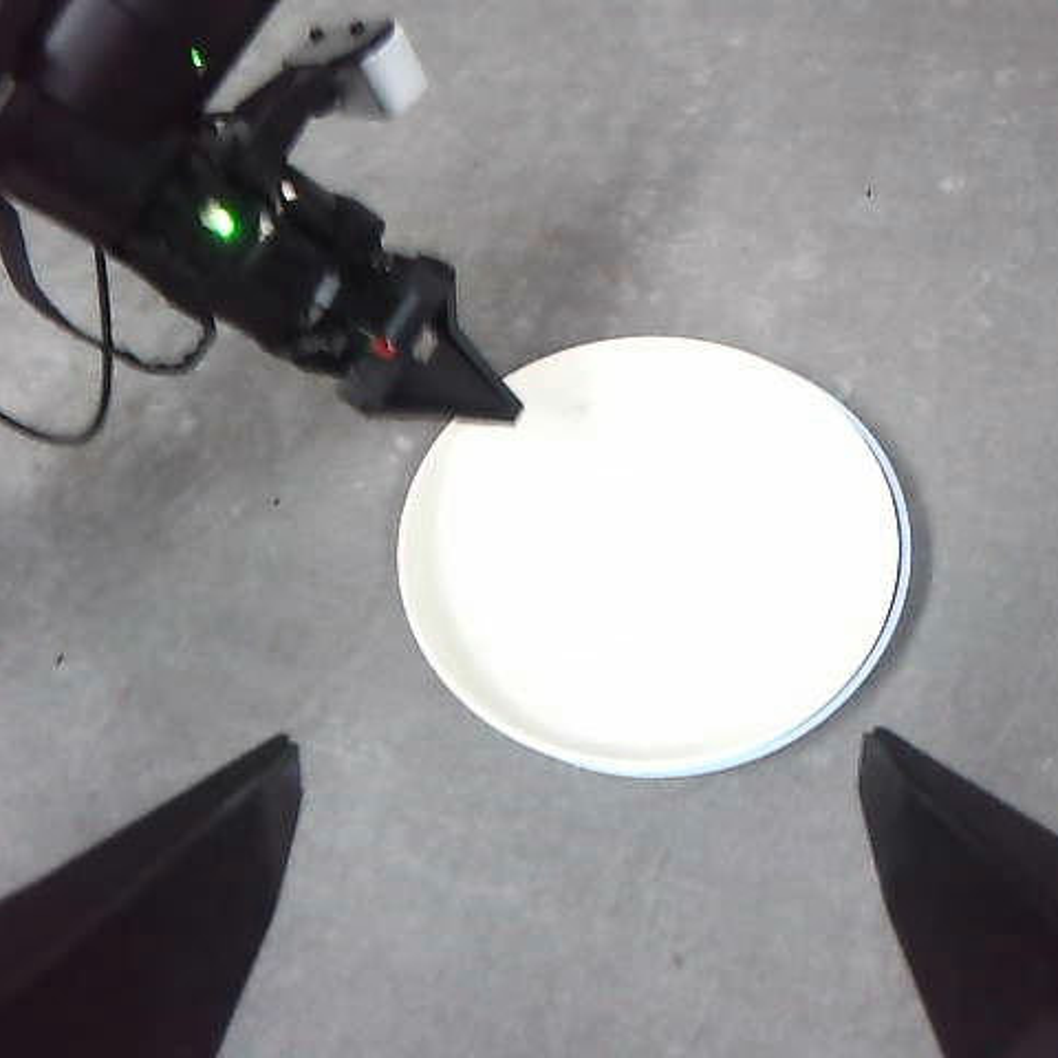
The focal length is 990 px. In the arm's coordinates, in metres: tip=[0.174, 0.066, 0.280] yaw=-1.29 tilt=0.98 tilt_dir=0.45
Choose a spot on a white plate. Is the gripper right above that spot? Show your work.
White plate: at (653, 554)
Going straight down, the gripper lands at: (768, 1037)
Offset right in the image ≈ -0.029 m
Offset up in the image ≈ 0.184 m
Image right, in the arm's axes = (cos(yaw), sin(yaw)) = (cos(-1.29), sin(-1.29)) = (0.277, -0.961)
Image up, in the arm's axes = (-sin(yaw), cos(yaw)) = (0.961, 0.277)
Move = offset right × image right + offset up × image up = -0.029 × (0.277, -0.961) + 0.184 × (0.961, 0.277) = (0.169, 0.079) m
New position = tip + move = (0.174, 0.066) + (0.169, 0.079) = (0.343, 0.145) m
Length of the move = √(0.169² + 0.079²) = 0.187 m
Lined up (within 0.02 m)? 0.187 ≥ 0.02, so no
